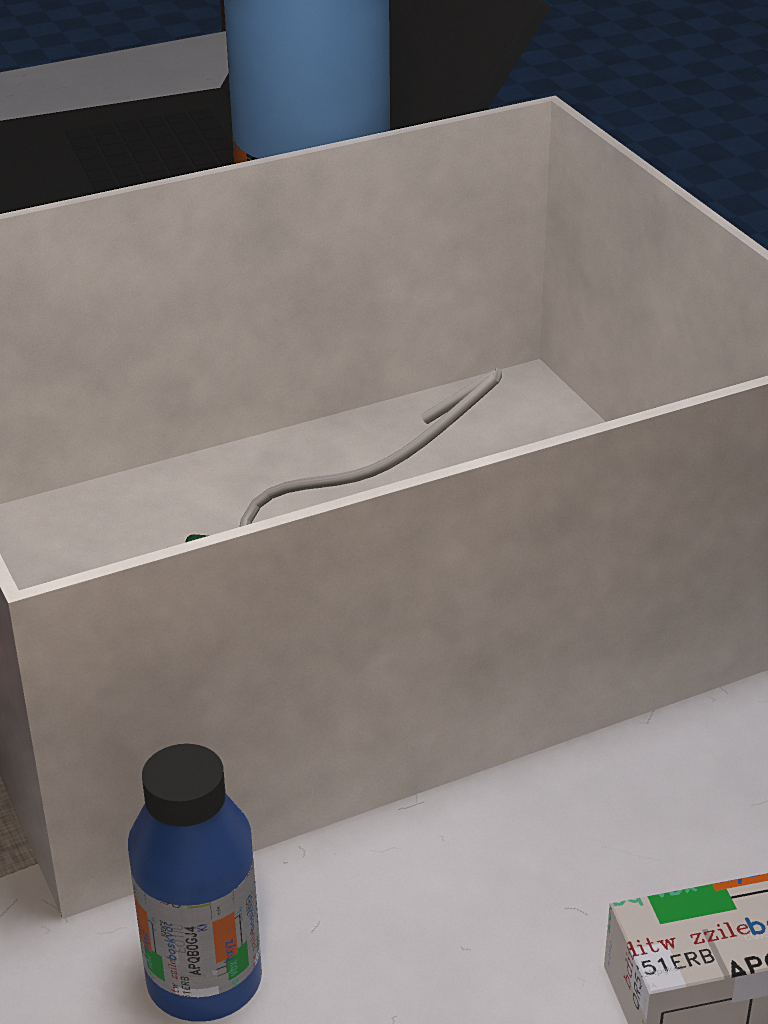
- Euclidean distance pixel (x=589, y=899) to the bottle at (x=194, y=888): 7 inches
- Euclidean distance pixel (x=726, y=555) to pixel (x=567, y=668): 3 inches
- Euclidean distance pixel (x=37, y=295) to pixel (x=190, y=714): 12 inches
